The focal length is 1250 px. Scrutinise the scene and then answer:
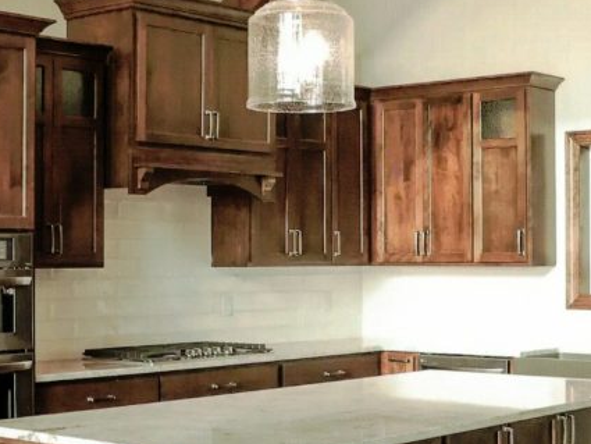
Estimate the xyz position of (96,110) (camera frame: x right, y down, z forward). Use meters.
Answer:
(-0.99, -0.55, 6.23)

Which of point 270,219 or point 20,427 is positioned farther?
point 270,219

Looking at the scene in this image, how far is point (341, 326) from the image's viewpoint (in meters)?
8.34

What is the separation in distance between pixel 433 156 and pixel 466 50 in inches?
31.0

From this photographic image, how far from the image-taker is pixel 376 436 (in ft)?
12.3

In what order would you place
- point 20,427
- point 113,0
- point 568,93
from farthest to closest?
point 568,93, point 113,0, point 20,427

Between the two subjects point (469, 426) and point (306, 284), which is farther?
point (306, 284)

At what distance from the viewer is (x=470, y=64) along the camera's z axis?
793 cm

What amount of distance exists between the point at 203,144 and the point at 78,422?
2.68m

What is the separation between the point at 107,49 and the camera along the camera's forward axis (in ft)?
20.4

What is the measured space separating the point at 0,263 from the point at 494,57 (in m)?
3.66

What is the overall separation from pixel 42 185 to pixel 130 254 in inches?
39.1

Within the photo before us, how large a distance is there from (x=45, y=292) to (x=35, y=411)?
0.97 m

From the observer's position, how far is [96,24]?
20.8 feet

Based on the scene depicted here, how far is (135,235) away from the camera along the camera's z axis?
692 centimetres

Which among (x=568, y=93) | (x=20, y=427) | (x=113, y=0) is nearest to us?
(x=20, y=427)

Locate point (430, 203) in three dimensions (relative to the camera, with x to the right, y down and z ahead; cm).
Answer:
(83, -11, 767)

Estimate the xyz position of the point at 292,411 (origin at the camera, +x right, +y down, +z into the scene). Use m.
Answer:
(-0.01, 0.66, 4.33)

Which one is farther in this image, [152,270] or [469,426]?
[152,270]

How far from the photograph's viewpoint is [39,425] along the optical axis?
3.93 m

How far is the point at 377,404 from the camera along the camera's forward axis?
4518mm

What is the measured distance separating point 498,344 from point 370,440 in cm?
414

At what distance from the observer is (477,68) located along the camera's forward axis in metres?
7.90
